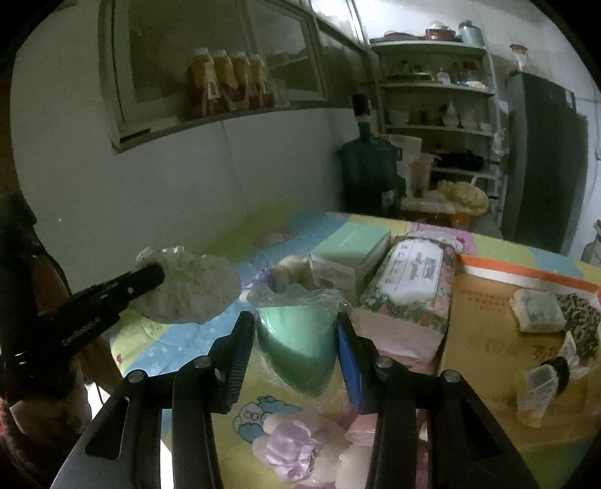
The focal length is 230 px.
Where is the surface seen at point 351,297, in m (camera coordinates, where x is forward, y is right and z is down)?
(0.246, 0.060, 0.045)

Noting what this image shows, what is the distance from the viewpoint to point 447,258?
0.706 feet

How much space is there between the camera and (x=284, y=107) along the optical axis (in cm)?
61.8

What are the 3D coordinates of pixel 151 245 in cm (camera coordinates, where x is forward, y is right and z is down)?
(36.6, -26.5, -2.1)

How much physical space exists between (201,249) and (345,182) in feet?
2.524

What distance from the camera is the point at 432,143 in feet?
5.199

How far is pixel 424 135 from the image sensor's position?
157.6cm

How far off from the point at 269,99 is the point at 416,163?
97.5 cm

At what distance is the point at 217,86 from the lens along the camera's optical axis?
398 millimetres

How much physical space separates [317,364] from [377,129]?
1.914 meters

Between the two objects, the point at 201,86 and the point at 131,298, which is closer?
the point at 131,298

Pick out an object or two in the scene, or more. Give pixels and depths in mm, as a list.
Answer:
- cloth (198,289): 169 mm
- orange-rimmed cardboard box (488,327): 178 mm
- mint tissue box (349,259): 234 mm
- lilac bow (296,447): 118 mm
- floral tissue pack (413,285): 191 mm

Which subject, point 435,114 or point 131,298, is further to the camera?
point 435,114

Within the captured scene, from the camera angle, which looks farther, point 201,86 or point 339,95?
point 339,95

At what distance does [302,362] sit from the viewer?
0.100 m

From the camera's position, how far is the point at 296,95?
2.656 ft

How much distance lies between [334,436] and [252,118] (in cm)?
64.2

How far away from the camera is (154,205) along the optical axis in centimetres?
35.9
